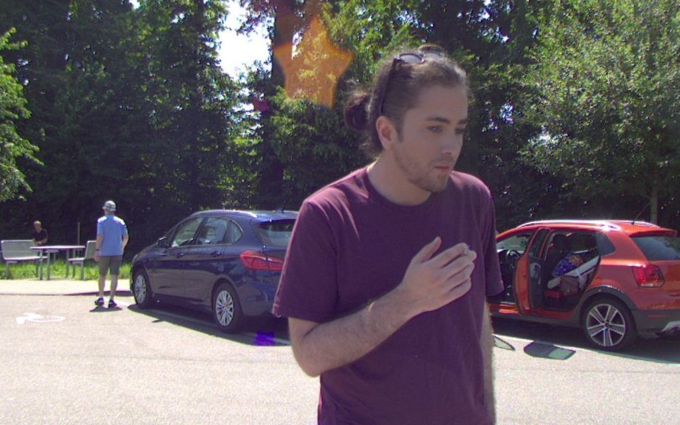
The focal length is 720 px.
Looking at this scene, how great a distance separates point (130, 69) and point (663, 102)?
20436 mm

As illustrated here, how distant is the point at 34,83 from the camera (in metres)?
25.6

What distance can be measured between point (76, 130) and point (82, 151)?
117 centimetres

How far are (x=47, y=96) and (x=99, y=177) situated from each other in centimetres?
388

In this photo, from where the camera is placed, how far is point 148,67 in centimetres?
2782

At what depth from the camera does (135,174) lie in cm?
3220

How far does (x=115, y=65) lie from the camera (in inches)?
1156

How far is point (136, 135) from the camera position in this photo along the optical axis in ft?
85.9

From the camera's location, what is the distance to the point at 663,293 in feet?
27.7

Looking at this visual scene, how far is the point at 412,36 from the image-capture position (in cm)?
157

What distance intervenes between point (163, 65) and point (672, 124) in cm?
1767

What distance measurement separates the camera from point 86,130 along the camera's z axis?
25.4m

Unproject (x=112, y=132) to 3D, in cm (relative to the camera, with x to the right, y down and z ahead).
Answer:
(-869, -296, 2644)

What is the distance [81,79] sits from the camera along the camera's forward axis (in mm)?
25255

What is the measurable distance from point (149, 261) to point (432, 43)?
10712mm

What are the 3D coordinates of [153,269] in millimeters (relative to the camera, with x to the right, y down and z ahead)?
(-2933, 845, 10871)

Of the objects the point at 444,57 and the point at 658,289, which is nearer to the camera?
the point at 444,57

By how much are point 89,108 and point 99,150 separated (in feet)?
6.36

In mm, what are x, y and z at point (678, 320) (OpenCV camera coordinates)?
(3712, 1160, 8430)
